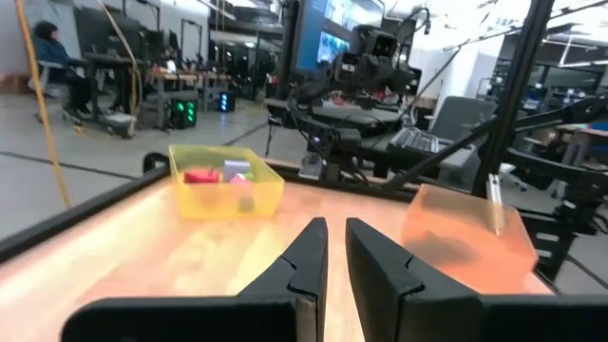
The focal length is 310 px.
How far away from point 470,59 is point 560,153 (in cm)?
187.3

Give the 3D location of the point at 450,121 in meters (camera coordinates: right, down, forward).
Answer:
(1.166, -0.431, 2.481)

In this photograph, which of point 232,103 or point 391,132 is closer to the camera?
point 391,132

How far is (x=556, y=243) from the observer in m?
0.732

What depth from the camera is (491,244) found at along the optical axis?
58.8 cm

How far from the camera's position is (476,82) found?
461.7 centimetres

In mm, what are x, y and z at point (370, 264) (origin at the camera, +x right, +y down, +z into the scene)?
(16, 22, 76)

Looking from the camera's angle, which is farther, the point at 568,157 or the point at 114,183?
the point at 568,157

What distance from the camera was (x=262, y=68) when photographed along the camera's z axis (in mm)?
5315

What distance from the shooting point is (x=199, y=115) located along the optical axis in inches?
209.40

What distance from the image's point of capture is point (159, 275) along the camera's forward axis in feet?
1.232

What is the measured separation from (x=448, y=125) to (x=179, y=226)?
246.0cm

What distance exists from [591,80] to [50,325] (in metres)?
6.058

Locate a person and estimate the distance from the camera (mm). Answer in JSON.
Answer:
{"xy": [52, 57], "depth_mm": 3669}

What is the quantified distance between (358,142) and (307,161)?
0.609 feet

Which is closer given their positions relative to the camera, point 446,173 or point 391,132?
point 446,173

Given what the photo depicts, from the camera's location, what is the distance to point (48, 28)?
362.5 cm

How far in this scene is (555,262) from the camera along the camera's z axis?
73.9 centimetres
